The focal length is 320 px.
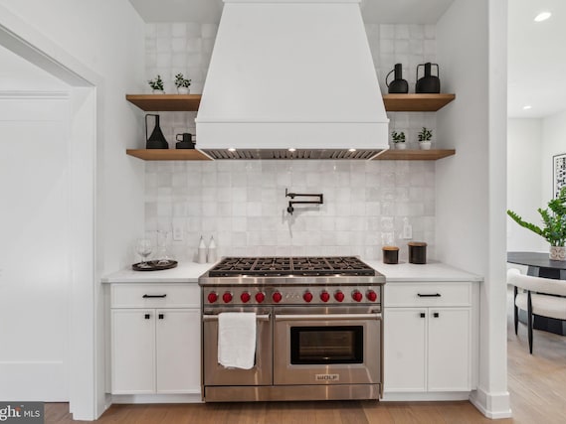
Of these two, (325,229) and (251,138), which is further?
(325,229)

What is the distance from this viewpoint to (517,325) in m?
3.58

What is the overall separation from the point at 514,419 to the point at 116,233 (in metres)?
3.11

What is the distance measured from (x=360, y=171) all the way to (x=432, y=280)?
1.16 m

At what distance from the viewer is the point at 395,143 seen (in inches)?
110

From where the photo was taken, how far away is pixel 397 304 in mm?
2270

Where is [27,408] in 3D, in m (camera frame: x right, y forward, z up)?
(-1.76, 2.27, -1.36)

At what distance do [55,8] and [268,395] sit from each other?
108 inches

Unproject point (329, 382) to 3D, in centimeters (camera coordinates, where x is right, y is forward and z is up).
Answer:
(33, 226, -121)

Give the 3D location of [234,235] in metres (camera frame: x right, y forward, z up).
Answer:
(-0.45, 2.98, -0.22)

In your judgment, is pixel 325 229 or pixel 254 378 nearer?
pixel 254 378

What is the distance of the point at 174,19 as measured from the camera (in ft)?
9.57

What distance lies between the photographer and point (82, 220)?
2.19m

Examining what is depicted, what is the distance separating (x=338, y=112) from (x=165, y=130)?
162 cm

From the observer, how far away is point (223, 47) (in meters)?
2.39

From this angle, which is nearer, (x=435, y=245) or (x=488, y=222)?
(x=488, y=222)

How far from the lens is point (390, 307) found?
2.27m

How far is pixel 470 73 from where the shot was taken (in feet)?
7.85

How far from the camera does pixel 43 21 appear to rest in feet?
5.86

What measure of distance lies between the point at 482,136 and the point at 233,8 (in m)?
2.06

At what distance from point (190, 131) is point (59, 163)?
1.05 m
